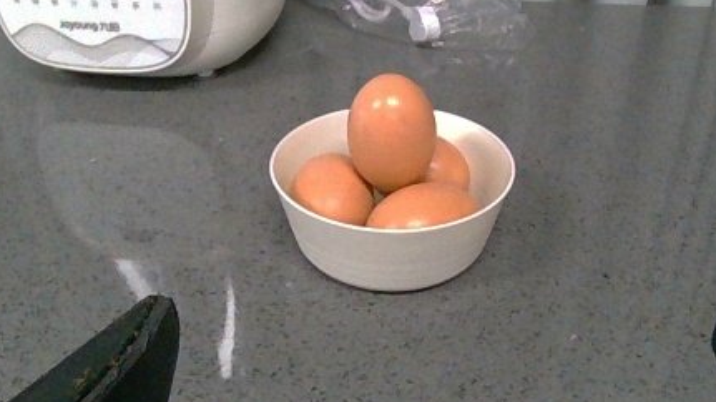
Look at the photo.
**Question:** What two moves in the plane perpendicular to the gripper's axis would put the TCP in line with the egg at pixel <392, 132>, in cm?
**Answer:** 0.3 centimetres left / 6.9 centimetres down

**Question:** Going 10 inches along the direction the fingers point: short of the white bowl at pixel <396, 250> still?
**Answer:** no

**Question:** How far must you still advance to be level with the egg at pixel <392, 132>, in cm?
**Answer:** 19.6 centimetres

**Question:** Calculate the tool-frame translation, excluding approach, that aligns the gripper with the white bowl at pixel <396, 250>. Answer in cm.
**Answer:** 0.2 centimetres left / 10.3 centimetres down

